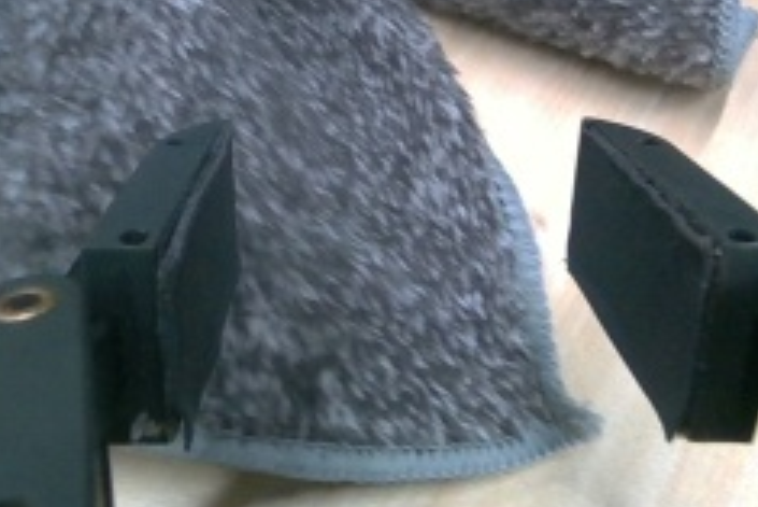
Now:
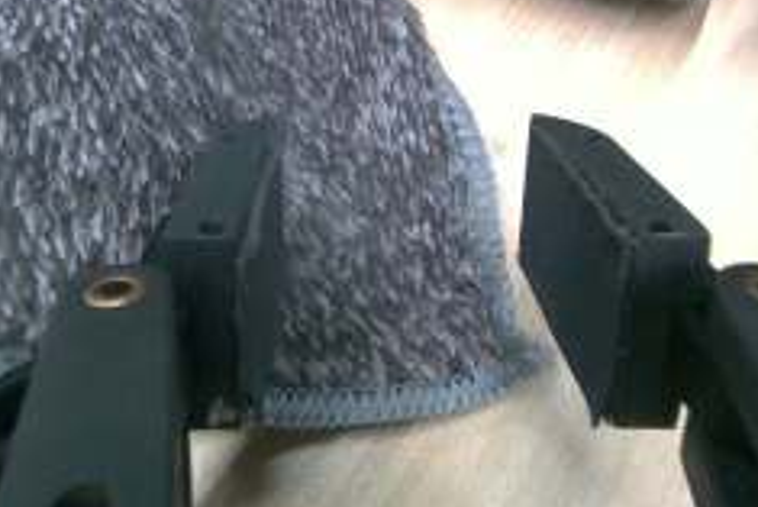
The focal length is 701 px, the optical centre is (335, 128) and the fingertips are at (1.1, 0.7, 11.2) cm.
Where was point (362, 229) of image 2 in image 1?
[419, 297]
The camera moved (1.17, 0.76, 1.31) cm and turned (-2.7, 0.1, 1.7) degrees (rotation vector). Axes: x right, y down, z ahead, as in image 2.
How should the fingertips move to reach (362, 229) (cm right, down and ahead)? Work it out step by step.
In image 1: (419, 297)
Lens distortion: small
Corrected for the turn = (419, 297) rotated by (2.7, -0.1, -1.7) degrees = (421, 260)
Disparity in x = 421 - 362 = 59 px
Pixels from centre = 421 - 335 = 86 px
Depth = (focal length * move right - pixels from centre * move ahead) / disparity = (701 * 1.17 - 86 * 1.31) / 59 = (820.17 - 112.66) / 59 = 707.51 / 59 = 12.0 cm
Right of the camera = (x - centre x) * depth / focal length = (362 - 335) * 12.0 / 701 = 0.5 cm
Down from the camera = (y - centre y) * depth / focal length = (229 - 128) * 12.0 / 701 = 1.7 cm
From the fingertips = (right, down, depth) - fingertips = (0.5, 1.7, 12.0) - (1.1, 0.7, 11.2) = (-0.6, 1.0, 0.8) cm
Between the fingers? maybe
